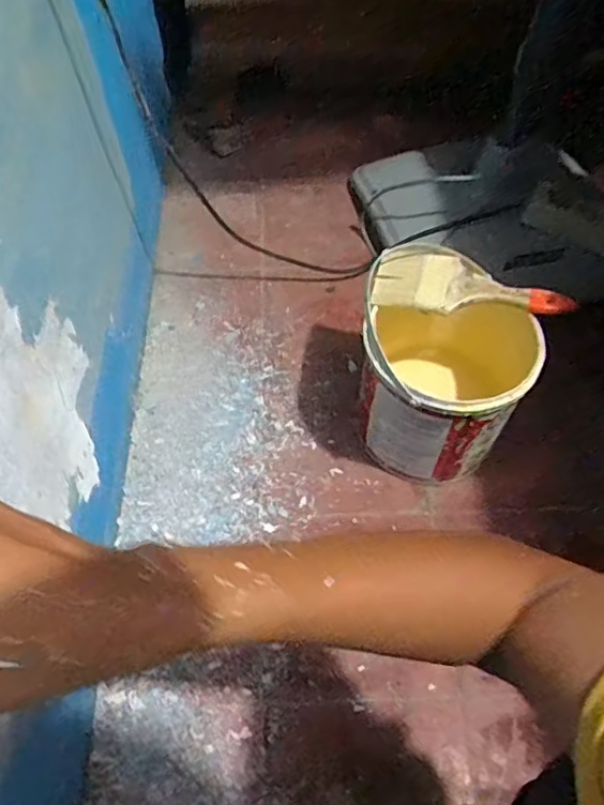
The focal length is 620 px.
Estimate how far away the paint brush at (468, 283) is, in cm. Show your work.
Edges: (371, 292), (577, 304)
Actual size across the view ≈ 22.9 cm
Apparent size = √((577 − 371)² + (304 − 292)²) = 206 px
Distance = focal length × actual size ÷ apparent size = 620 × 22.9 ÷ 206 = 68.9 cm
